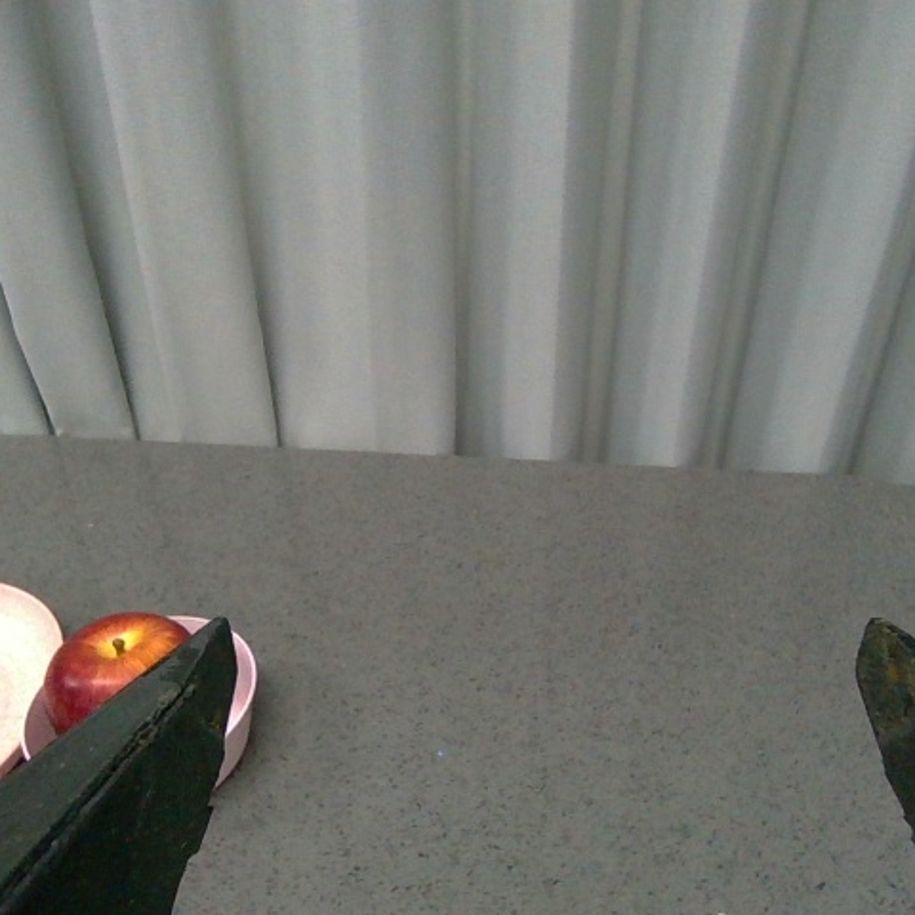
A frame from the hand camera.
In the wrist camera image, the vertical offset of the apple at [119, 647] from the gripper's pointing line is 197mm down.
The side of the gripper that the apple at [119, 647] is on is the left.
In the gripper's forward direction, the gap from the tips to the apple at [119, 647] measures 204mm.
